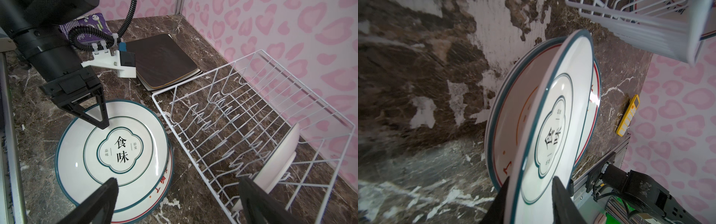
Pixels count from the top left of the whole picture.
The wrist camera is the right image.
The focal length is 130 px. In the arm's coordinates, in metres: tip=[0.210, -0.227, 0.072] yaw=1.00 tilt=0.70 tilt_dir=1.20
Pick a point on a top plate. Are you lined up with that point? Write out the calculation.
Top plate: at (561, 116)
Going straight down, the gripper lands at: (528, 181)
Offset right in the image ≈ 0.057 m
Offset up in the image ≈ 0.031 m
Image right, in the arm's axes = (cos(yaw), sin(yaw)) = (cos(1.00), sin(1.00)) = (0.540, 0.841)
Image up, in the arm's axes = (-sin(yaw), cos(yaw)) = (-0.841, 0.540)
Move = offset right × image right + offset up × image up = 0.057 × (0.540, 0.841) + 0.031 × (-0.841, 0.540) = (0.005, 0.065) m
New position = tip + move = (0.210, -0.227) + (0.005, 0.065) = (0.215, -0.162) m
Distance to move = √(0.005² + 0.065²) = 0.065 m
Lined up (within 0.02 m)? 0.065 ≥ 0.02, so no
